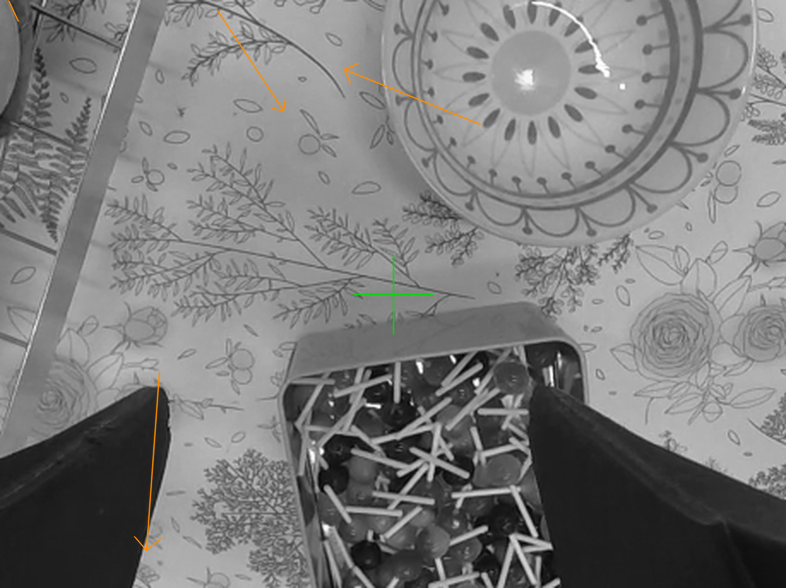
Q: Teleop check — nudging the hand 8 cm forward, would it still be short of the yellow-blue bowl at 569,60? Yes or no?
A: Yes.
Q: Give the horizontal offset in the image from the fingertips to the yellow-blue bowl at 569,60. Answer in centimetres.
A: Right: 8.3 cm.
